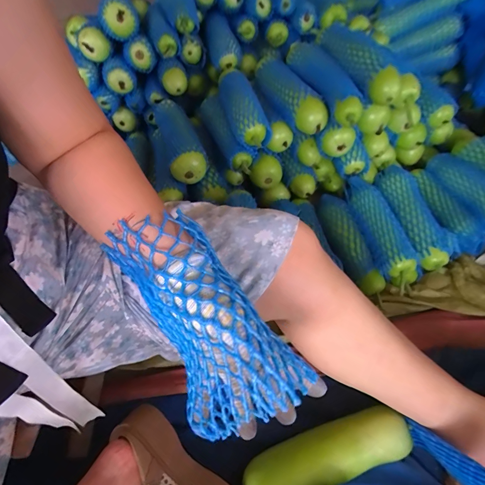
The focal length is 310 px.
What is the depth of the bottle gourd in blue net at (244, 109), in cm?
69.5
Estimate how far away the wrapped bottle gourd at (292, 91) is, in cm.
69.1
